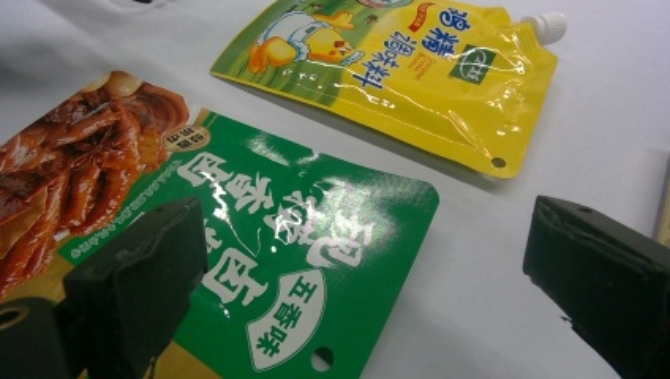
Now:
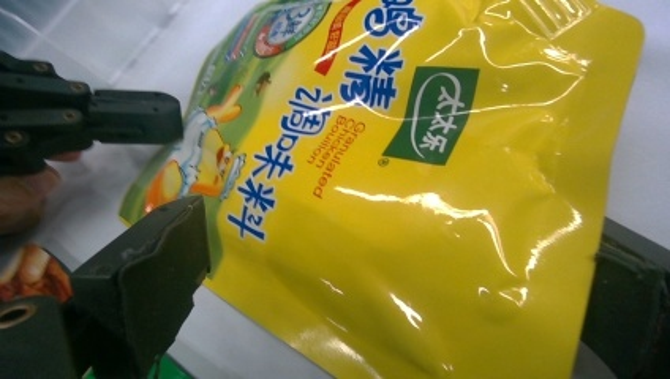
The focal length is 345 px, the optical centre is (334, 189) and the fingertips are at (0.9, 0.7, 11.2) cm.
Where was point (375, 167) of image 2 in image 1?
[446, 78]
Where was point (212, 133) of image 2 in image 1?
[328, 30]
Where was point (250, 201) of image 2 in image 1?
[372, 70]
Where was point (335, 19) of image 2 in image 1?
[420, 6]
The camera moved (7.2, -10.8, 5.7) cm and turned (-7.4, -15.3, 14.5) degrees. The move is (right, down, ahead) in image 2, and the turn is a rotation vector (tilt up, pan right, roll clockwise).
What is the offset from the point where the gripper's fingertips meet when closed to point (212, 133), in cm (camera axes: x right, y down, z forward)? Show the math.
Same point in image 1: (328, 30)
Lens distortion: small
Without the rotation = (328, 30) rotated by (7.4, 15.3, -14.5) degrees = (374, -35)
Disparity in y = -35 - 133 = -168 px
Pixels from centre = -35 - 189 = -224 px
Depth = (focal length · move down - pixels from centre · move ahead) / disparity = (345 · (-10.8) - (-224) · 5.7) / (-168) = (-3726 - (-1276.8)) / (-168) = -2449.2 / (-168) = 14.6 cm
Right of the camera = (x - centre x) · depth / focal length = (212 - 334) · 14.6 / 345 = -5.2 cm
Down from the camera = (y - centre y) · depth / focal length = (133 - 189) · 14.6 / 345 = -2.4 cm
From the fingertips = (right, down, depth) - fingertips = (-5.2, -2.4, 14.6) - (0.9, 0.7, 11.2) = (-6.1, -3.1, 3.4) cm
Between the fingers? no
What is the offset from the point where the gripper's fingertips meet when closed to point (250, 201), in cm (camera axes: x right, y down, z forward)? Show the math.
Same point in image 1: (372, 70)
Lens distortion: small
Without the rotation = (372, 70) rotated by (7.4, 15.3, -14.5) degrees = (433, -10)
Disparity in y = -10 - 201 = -211 px
Pixels from centre = -10 - 189 = -199 px
Depth = (focal length · move down - pixels from centre · move ahead) / disparity = (345 · (-10.8) - (-199) · 5.7) / (-211) = (-3726 - (-1134.3)) / (-211) = -2591.7 / (-211) = 12.3 cm
Right of the camera = (x - centre x) · depth / focal length = (250 - 334) · 12.3 / 345 = -3.0 cm
Down from the camera = (y - centre y) · depth / focal length = (201 - 189) · 12.3 / 345 = 0.4 cm
From the fingertips = (right, down, depth) - fingertips = (-3.0, 0.4, 12.3) - (0.9, 0.7, 11.2) = (-3.9, -0.3, 1.1) cm
Between the fingers? maybe
